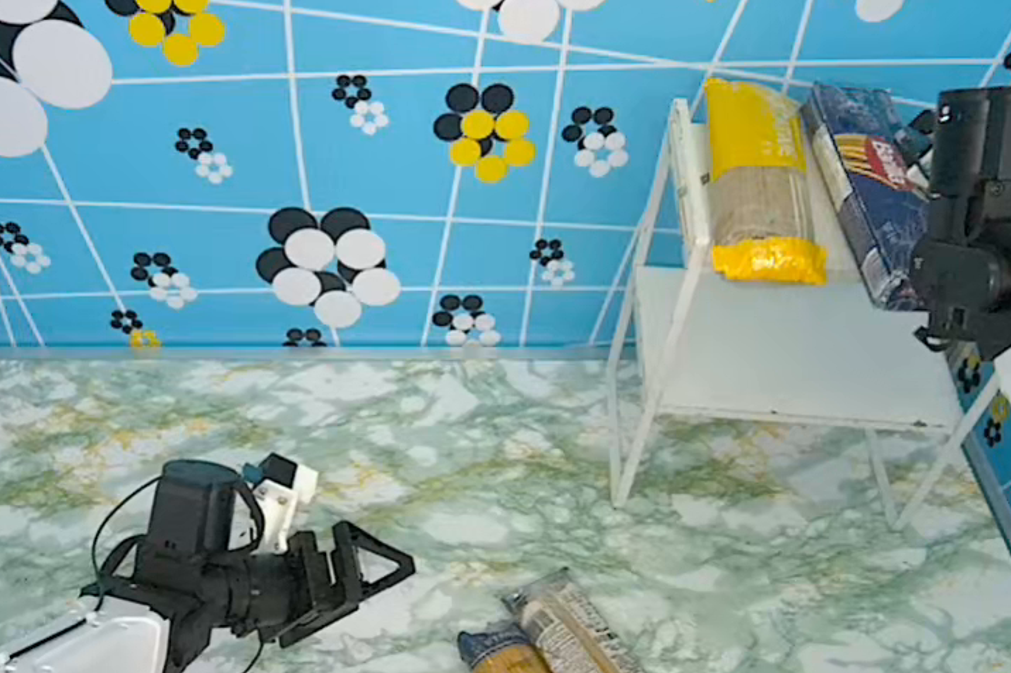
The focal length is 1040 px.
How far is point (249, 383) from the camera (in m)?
1.203
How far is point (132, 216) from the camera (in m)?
1.127
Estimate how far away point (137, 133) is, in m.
1.052
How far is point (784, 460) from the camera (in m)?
1.130
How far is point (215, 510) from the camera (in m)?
0.756
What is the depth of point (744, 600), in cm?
101.9
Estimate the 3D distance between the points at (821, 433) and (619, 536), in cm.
27.7
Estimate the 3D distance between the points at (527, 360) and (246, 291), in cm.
33.9
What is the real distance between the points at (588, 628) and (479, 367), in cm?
37.3
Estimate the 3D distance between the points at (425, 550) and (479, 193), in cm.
38.2
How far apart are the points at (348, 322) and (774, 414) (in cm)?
50.6
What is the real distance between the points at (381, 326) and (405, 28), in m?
0.367
